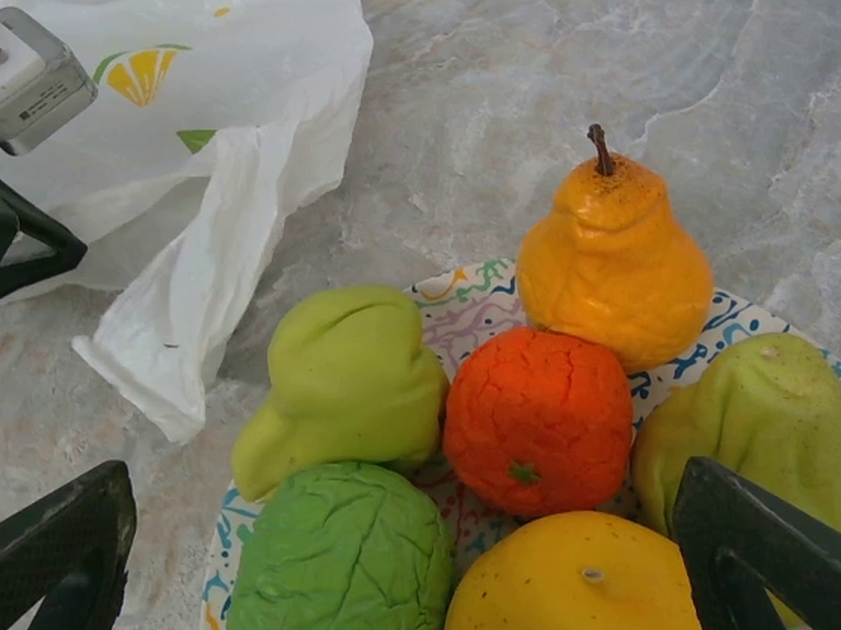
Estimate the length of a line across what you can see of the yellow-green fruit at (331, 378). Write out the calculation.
Real size ≈ 5.7 cm
Opposite edges: (315, 295), (347, 460)
Size in the image = √((347 − 315)² + (460 − 295)²) = 168 px
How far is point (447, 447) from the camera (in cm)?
19.0
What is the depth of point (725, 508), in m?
0.08
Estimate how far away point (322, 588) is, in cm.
14.8
